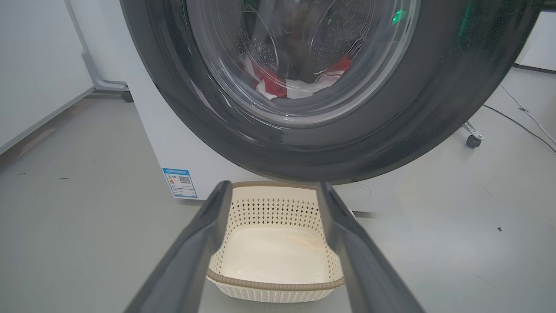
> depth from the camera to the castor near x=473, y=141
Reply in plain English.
Depth: 35.7 inches.
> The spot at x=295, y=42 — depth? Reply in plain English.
Close to 14.9 inches.
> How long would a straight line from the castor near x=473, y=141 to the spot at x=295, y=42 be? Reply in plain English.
Around 39.1 inches.
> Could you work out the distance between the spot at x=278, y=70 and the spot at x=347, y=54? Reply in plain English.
roughly 5.2 inches
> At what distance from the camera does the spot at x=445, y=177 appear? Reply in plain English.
Its depth is about 30.0 inches.
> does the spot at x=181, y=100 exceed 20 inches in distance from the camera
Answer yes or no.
No
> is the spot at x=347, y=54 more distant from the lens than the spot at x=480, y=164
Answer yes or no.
No
